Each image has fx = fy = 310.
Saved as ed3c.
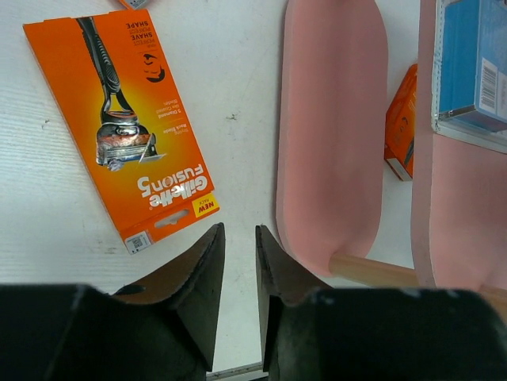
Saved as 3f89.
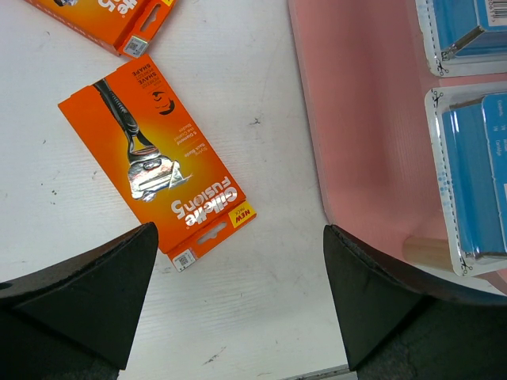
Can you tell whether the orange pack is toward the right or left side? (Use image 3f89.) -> Left
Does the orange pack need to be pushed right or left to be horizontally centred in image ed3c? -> Left
